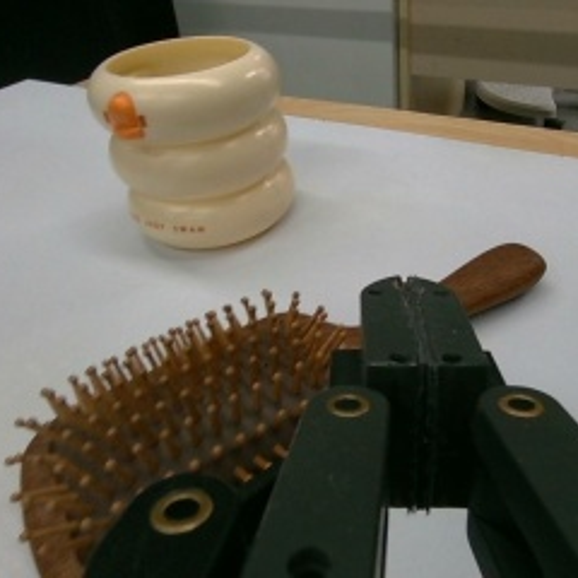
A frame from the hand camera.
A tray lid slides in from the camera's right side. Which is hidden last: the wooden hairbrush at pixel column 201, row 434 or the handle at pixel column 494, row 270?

the wooden hairbrush

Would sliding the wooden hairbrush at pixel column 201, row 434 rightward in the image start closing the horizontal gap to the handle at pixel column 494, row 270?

yes

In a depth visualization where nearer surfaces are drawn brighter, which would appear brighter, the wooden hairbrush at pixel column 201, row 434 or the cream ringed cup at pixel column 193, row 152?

the wooden hairbrush

